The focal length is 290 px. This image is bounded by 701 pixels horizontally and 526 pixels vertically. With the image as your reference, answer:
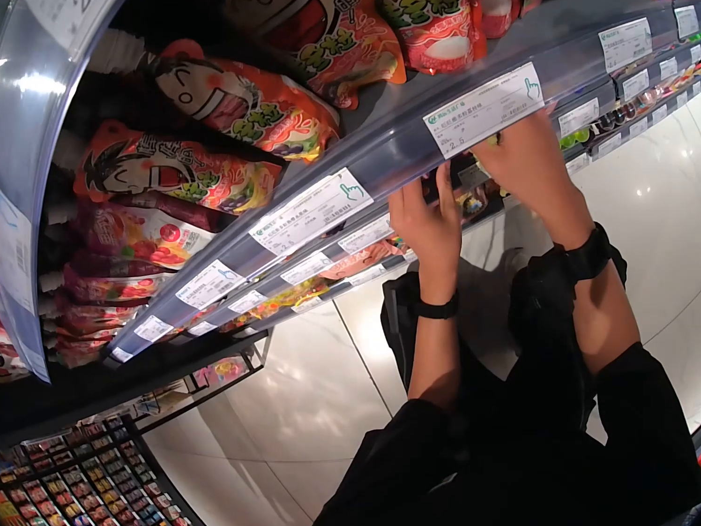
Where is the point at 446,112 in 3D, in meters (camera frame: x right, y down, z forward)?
(0.065, -0.101, 0.168)

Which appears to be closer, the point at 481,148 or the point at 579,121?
the point at 481,148

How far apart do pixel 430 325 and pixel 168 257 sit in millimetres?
316

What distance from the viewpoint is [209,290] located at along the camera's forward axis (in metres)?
0.286

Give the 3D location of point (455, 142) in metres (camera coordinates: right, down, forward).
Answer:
(0.076, -0.086, 0.185)

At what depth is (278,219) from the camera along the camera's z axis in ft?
0.734

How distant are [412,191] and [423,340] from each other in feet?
0.666

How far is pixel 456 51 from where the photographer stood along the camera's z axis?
0.412ft

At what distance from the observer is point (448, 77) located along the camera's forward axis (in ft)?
0.520

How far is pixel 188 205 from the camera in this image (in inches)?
8.03

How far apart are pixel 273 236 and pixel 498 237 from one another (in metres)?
0.701

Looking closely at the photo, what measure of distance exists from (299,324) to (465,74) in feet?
3.129

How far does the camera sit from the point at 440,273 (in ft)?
1.083

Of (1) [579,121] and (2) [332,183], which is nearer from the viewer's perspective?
(2) [332,183]

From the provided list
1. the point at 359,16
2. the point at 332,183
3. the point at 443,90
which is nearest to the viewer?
the point at 359,16

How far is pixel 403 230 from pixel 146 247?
0.856 ft

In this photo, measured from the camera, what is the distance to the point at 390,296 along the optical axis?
38.8 cm

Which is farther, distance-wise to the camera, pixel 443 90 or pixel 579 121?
pixel 579 121

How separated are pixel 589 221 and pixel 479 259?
1.923 ft

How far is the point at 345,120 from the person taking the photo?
19.1cm

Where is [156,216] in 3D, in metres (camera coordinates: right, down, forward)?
(-0.151, -0.034, 0.186)

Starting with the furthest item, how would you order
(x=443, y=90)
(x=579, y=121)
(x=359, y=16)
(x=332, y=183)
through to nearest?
(x=579, y=121)
(x=332, y=183)
(x=443, y=90)
(x=359, y=16)

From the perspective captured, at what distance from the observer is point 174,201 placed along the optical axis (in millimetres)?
191
